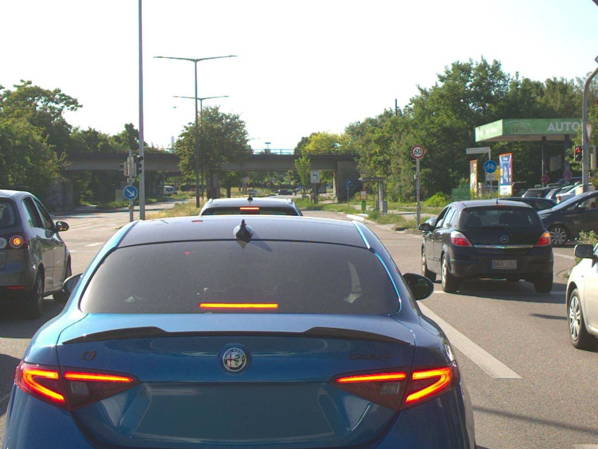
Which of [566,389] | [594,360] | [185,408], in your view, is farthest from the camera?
[594,360]

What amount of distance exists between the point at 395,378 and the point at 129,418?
0.93 m

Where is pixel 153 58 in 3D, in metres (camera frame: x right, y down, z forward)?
(-6.66, -7.58, 61.35)

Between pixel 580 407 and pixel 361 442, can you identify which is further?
pixel 580 407

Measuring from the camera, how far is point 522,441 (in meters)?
8.40

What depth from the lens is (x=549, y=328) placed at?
15864 millimetres

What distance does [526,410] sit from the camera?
959cm

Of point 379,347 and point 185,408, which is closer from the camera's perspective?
point 185,408

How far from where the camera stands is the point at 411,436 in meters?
4.64

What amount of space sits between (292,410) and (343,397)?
7.4 inches

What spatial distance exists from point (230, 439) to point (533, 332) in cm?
1111

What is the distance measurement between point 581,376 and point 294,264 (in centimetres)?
695

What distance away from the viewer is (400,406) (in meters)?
4.69

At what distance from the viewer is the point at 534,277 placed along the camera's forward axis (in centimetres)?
2022

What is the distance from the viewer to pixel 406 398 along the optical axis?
4.63 meters

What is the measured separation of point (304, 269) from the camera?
17.0 feet

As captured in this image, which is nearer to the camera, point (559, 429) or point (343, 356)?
point (343, 356)

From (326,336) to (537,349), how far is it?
9.22 metres

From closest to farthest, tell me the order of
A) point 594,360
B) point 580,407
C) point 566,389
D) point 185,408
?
point 185,408, point 580,407, point 566,389, point 594,360

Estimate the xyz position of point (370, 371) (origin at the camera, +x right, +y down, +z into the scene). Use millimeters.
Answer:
(247, 504, 4627)

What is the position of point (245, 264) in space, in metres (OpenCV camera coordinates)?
(-0.20, 0.15, 5.11)

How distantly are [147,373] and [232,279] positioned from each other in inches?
17.2

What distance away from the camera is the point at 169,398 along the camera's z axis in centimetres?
463
